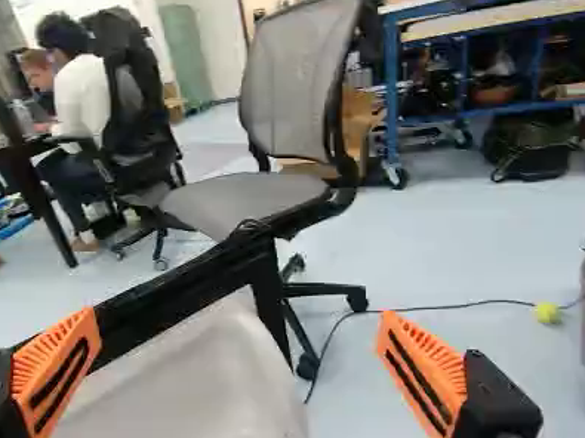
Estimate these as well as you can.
- Guess how far the surface at <221, 222> is from the lens. I need it in meters. Answer in a sentence.
- The image puts the surface at <221, 222> at a depth of 0.91 meters.
- What depth would a depth sensor at the camera report for the surface at <393, 96> (meters)? Answer in a sentence.
- The distance between the lens and the surface at <393, 96> is 2.16 meters.
- Camera distance of the surface at <479, 163> (meters)? Answer in a sentence.
- From the viewpoint of this photo, the surface at <479, 163> is 2.55 meters away.
